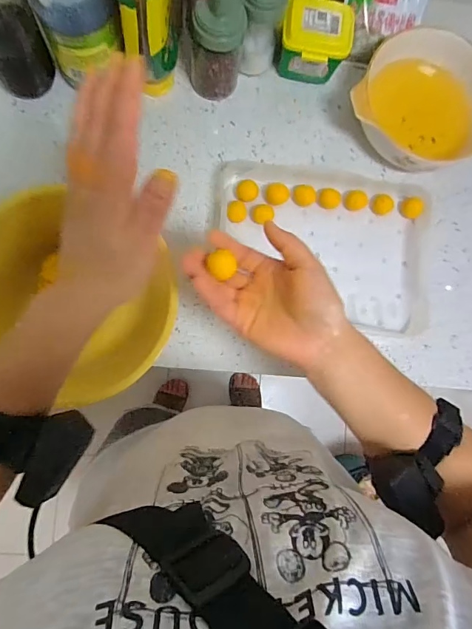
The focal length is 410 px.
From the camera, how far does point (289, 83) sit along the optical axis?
612mm

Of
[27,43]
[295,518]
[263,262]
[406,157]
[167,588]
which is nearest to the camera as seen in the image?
[167,588]

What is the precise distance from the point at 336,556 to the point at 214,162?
19.94 inches

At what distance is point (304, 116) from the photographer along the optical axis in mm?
611

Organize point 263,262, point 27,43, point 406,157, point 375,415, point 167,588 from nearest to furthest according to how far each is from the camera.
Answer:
point 167,588 < point 375,415 < point 263,262 < point 27,43 < point 406,157

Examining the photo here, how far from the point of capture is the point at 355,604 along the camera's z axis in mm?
185

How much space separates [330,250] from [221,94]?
0.268m

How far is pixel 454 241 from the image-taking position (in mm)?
601

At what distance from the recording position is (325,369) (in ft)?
1.099

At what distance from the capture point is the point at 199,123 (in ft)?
1.916

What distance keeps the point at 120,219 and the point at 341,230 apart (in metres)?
0.384

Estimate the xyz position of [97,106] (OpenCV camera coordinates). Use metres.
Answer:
(-0.092, -0.138, 0.278)

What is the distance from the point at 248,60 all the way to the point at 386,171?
24.9cm

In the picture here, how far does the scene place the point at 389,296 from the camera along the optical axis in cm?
57.2

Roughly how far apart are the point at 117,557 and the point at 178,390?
3.641ft

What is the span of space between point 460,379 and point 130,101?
0.541 meters

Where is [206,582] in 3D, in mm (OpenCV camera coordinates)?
(-14, 125, 189)

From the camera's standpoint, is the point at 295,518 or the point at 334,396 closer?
the point at 295,518

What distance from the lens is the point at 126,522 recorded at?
0.775 ft

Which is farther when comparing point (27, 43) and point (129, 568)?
point (27, 43)

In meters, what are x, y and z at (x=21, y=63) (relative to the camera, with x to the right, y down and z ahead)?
(-0.254, -0.296, 0.499)

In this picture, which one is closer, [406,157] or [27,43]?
[27,43]

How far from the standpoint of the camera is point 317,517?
0.224 metres
